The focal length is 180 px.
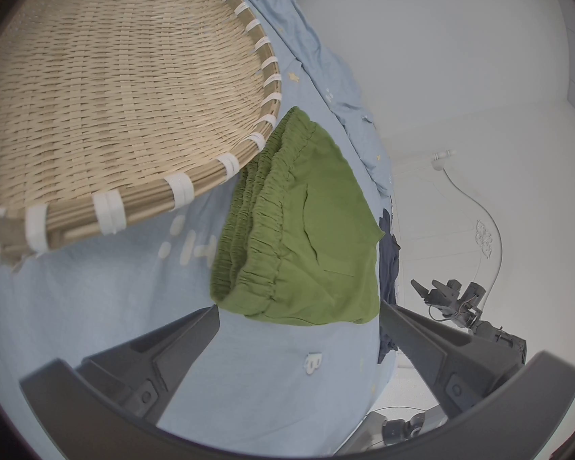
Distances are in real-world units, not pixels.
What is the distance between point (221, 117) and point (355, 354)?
477mm

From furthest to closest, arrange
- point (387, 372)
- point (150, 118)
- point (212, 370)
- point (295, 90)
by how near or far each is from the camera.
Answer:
point (387, 372) > point (295, 90) > point (212, 370) > point (150, 118)

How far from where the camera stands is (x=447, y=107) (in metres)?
0.976

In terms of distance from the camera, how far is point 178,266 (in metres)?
0.116

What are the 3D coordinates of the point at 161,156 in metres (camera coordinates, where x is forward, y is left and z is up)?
(0.103, 0.089, 0.050)

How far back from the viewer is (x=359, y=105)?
20.95 inches

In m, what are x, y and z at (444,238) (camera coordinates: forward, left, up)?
(0.790, -0.906, -0.061)

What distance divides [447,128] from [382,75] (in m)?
0.744

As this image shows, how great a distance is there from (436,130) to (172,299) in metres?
1.954

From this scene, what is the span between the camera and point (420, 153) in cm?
114.0

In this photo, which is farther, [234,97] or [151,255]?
[234,97]

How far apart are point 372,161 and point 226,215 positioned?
68.4 centimetres

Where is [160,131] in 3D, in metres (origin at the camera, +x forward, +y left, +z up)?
(0.104, 0.097, 0.072)

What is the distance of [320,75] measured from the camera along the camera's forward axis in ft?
1.247

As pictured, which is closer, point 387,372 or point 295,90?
point 295,90

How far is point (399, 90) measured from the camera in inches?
40.46

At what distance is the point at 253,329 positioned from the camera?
0.519 ft

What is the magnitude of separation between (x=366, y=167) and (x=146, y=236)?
0.765 metres

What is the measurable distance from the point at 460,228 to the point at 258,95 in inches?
47.15

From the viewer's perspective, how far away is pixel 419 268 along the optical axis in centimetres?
83.4

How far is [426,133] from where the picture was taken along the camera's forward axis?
3.801ft

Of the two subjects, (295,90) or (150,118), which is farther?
(295,90)

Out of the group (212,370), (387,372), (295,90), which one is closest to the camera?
(212,370)
